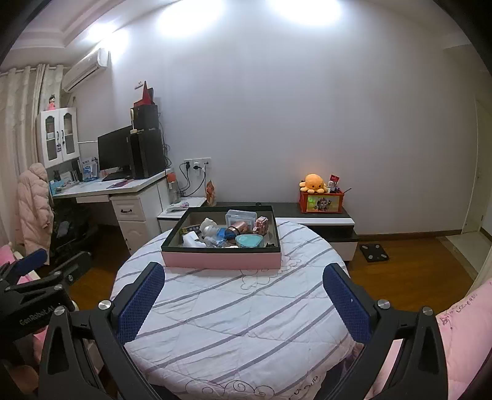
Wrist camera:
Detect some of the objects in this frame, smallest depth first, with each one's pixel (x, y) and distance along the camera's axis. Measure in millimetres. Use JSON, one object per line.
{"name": "pink and black box", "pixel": [174, 255], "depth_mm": 416}
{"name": "clear plastic container", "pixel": [232, 216], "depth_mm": 541}
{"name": "orange octopus plush toy", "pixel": [313, 183], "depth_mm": 1281}
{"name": "black computer tower", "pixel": [147, 157], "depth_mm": 1285}
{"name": "red storage box", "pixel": [331, 202], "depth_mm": 1304}
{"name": "black bathroom scale", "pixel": [373, 252], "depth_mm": 1402}
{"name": "black computer monitor", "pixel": [113, 149], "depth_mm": 1416}

